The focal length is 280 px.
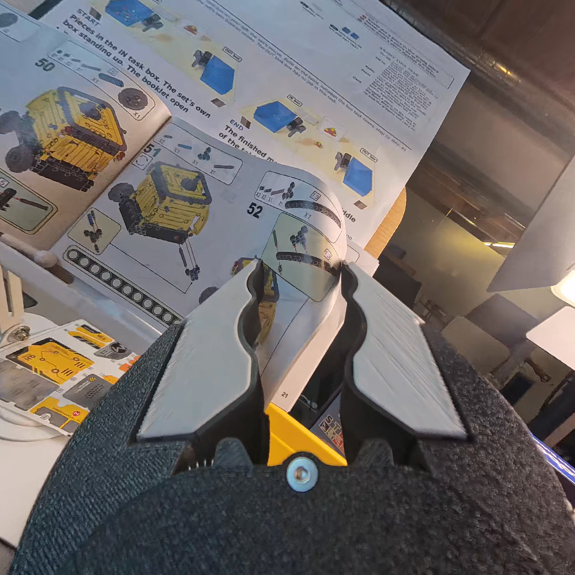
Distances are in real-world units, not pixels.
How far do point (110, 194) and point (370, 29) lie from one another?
291 mm

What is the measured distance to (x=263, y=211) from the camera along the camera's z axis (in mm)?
192

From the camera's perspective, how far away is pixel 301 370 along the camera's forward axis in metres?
0.187

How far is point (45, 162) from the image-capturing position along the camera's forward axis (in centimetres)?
18.2

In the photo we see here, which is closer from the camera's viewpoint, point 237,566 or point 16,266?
point 237,566

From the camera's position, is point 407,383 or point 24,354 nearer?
point 407,383

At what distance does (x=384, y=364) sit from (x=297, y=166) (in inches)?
7.11

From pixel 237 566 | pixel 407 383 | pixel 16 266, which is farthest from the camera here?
pixel 16 266

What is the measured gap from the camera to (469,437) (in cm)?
5.9

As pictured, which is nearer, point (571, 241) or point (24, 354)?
point (571, 241)

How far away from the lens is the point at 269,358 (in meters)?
0.143

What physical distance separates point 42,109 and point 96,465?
8.65 inches

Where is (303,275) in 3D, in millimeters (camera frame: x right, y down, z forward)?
(9, -6, 142)

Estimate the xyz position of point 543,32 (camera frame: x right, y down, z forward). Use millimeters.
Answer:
(2336, -2314, 2438)

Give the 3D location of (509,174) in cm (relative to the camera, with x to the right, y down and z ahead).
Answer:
(239.6, -121.4, 288.9)

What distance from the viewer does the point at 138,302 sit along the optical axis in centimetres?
18.8

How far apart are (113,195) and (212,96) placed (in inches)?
4.12

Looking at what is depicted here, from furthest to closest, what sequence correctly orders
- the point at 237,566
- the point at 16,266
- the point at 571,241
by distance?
the point at 571,241
the point at 16,266
the point at 237,566

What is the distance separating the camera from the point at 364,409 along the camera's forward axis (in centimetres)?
6.8

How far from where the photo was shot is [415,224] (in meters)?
3.549

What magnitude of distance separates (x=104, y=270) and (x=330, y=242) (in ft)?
0.478

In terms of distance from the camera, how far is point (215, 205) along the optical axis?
20.0cm

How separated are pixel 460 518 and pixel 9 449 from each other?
32.2 centimetres
